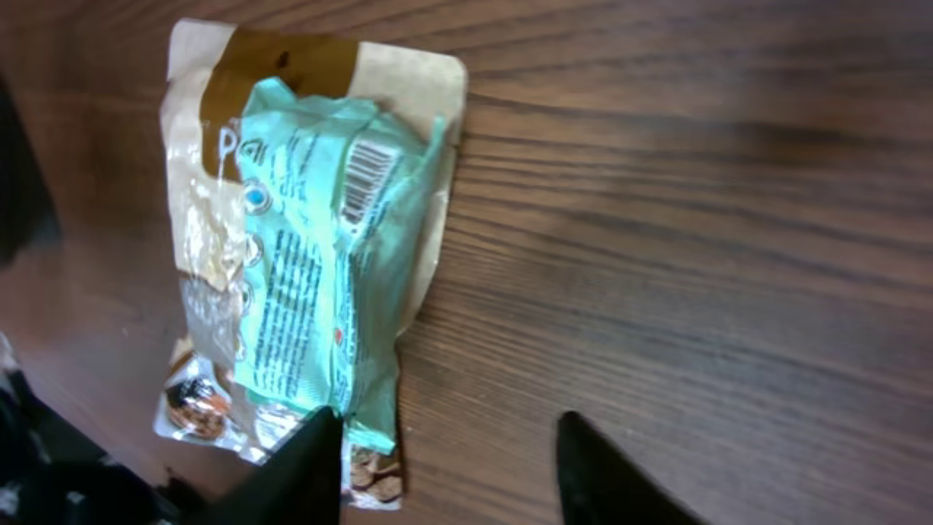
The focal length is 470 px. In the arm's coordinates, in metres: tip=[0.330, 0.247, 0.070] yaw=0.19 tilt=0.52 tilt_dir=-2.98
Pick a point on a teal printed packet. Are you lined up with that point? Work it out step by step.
Teal printed packet: at (338, 166)
Spot straight below the gripper: (581, 283)
Gap right in the picture ≈ -0.077 m
Gap up in the picture ≈ 0.036 m
Picture right, in the arm's axes = (cos(yaw), sin(yaw)) = (cos(0.19), sin(0.19)) = (0.982, 0.189)
Picture up, in the arm's axes = (-sin(yaw), cos(yaw)) = (-0.189, 0.982)
Move = gap right * picture right + gap up * picture up = -0.077 * (0.982, 0.189) + 0.036 * (-0.189, 0.982) = (-0.082, 0.021) m
New position = tip + move = (0.330, 0.247) + (-0.082, 0.021) = (0.248, 0.268) m
Length of the move = sqrt((-0.082)^2 + 0.021^2) = 0.085 m
Lined up (within 0.02 m)? 0.085 >= 0.02, so no
